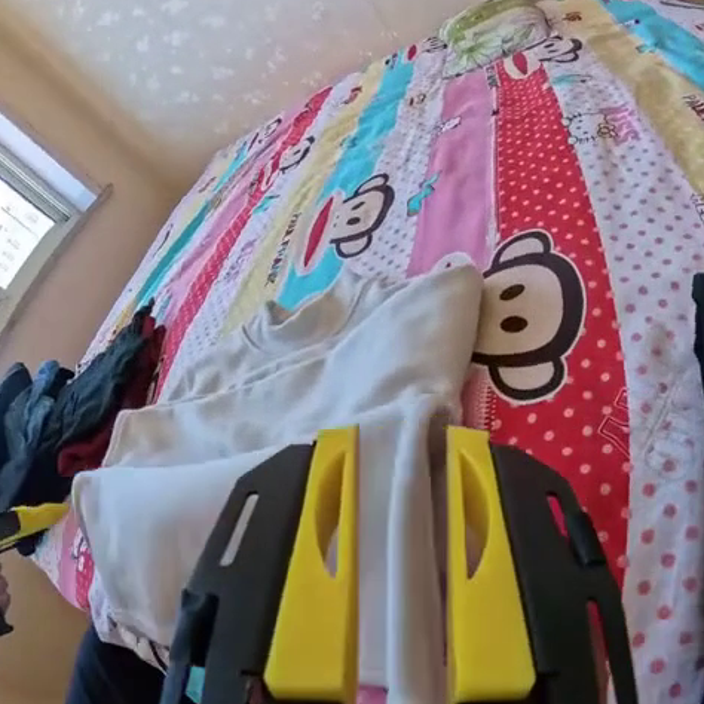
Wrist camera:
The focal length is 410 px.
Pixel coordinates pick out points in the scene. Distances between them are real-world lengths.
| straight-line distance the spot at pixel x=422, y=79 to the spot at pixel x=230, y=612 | 117.7 centimeters |
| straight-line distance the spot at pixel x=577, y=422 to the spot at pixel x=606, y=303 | 11.2 centimeters |
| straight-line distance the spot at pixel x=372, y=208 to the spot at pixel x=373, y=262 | 13.4 centimeters |
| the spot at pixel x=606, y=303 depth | 30.0 centimeters |
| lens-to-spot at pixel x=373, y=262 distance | 54.2 centimeters |
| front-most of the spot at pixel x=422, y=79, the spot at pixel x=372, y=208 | the spot at pixel x=372, y=208 |
